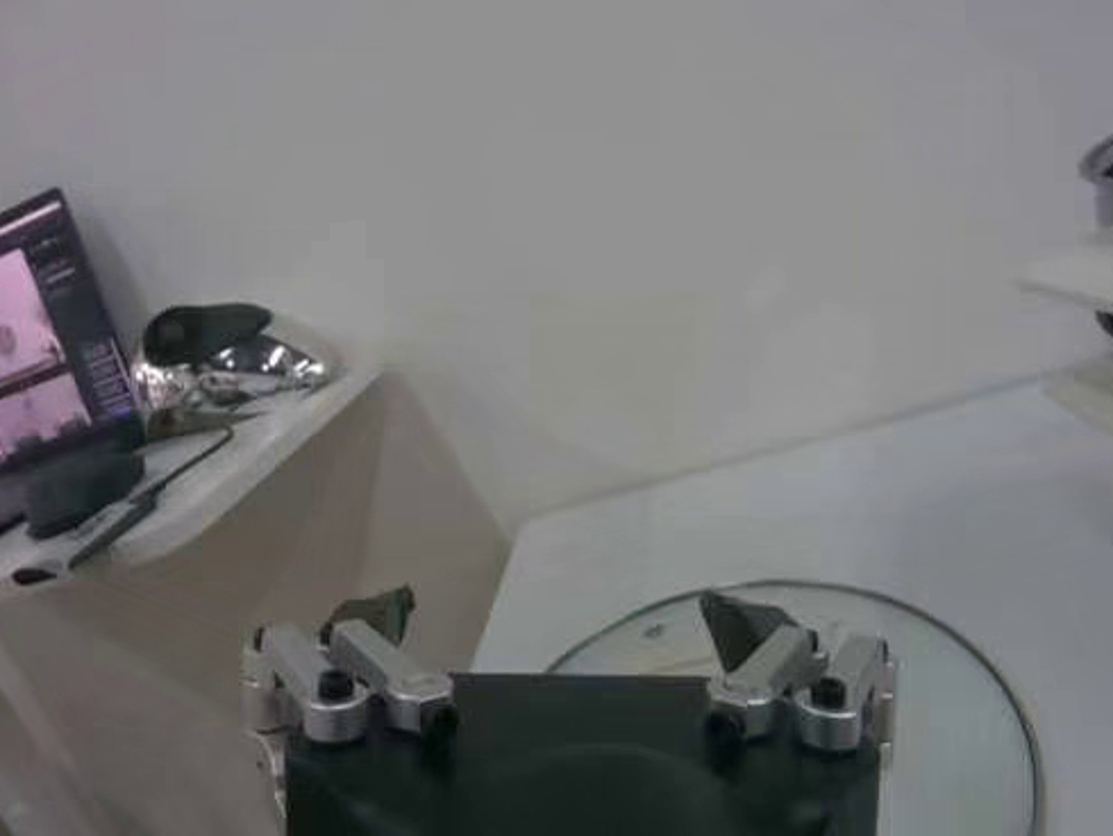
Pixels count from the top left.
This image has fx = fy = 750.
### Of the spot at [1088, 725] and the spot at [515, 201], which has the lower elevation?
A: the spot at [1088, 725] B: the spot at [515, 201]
A

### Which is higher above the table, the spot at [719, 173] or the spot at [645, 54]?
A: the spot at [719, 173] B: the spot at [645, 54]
B

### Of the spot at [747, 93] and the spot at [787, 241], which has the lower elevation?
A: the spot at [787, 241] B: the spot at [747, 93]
A

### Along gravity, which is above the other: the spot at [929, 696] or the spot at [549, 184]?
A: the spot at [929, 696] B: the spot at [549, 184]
B

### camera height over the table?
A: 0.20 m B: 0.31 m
B

